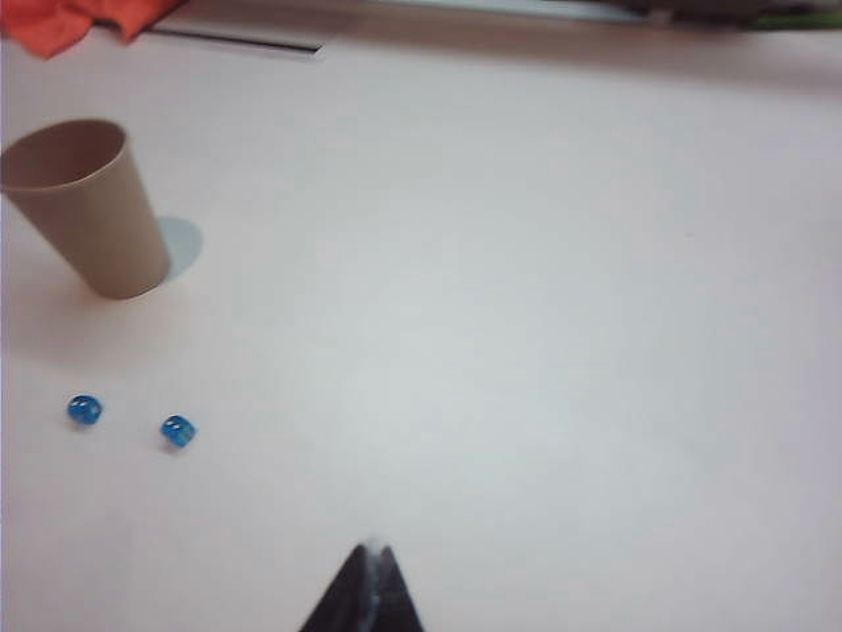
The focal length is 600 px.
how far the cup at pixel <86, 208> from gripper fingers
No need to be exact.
31 cm

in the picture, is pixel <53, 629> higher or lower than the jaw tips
lower

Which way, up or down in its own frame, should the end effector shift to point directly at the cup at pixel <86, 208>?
down

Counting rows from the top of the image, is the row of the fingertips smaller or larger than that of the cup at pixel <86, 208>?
larger

